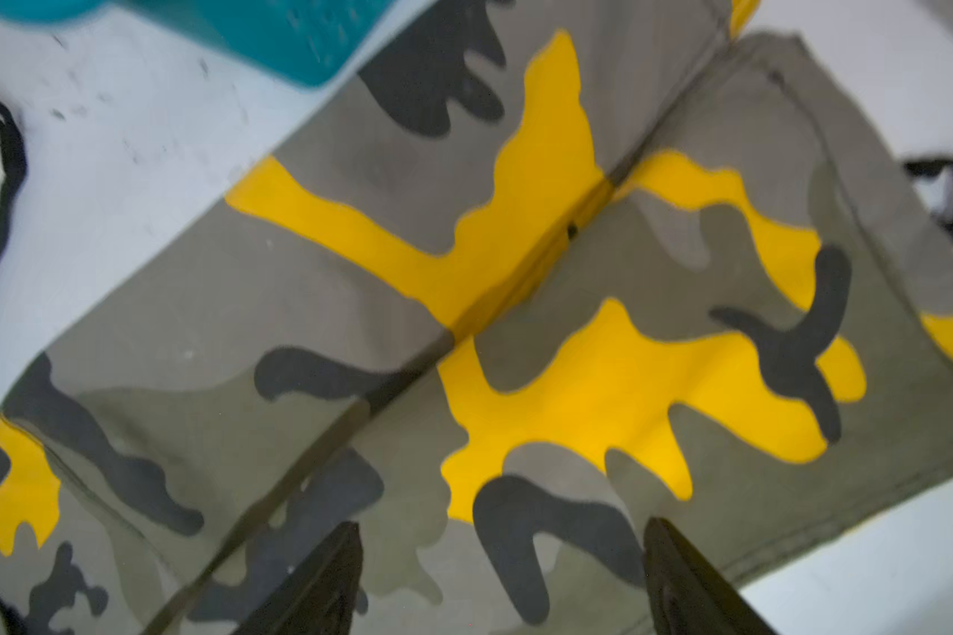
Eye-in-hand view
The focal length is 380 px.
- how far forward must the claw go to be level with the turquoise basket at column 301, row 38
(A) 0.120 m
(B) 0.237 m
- (A)
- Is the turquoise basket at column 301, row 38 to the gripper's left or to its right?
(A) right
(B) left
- (B)
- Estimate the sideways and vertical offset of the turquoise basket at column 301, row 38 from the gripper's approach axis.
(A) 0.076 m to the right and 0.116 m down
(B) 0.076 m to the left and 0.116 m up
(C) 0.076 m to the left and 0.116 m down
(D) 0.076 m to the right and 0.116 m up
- (B)
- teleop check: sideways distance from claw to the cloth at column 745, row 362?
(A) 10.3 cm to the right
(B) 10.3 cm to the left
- (A)
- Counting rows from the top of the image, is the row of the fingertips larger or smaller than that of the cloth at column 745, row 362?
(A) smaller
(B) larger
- (B)
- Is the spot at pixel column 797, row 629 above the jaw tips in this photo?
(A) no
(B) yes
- (A)
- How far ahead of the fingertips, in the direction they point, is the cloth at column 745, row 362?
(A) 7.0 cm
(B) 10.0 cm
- (A)
